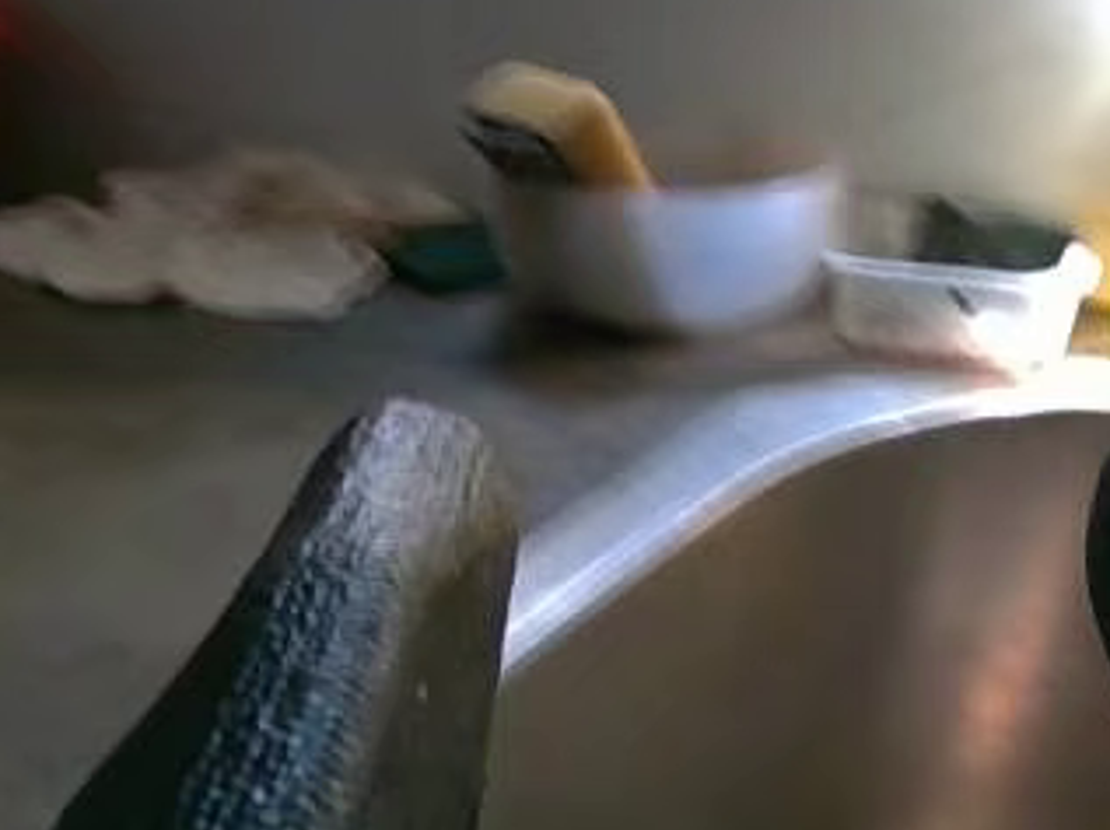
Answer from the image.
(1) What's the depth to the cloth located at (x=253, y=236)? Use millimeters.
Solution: About 634mm from the camera.
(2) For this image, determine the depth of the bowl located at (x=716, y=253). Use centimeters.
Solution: Its depth is about 48.9cm.
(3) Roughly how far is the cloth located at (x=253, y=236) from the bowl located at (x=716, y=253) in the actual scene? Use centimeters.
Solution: Somewhere around 24.9cm.
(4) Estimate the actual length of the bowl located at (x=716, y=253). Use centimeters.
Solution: I'd guess 12.0cm.
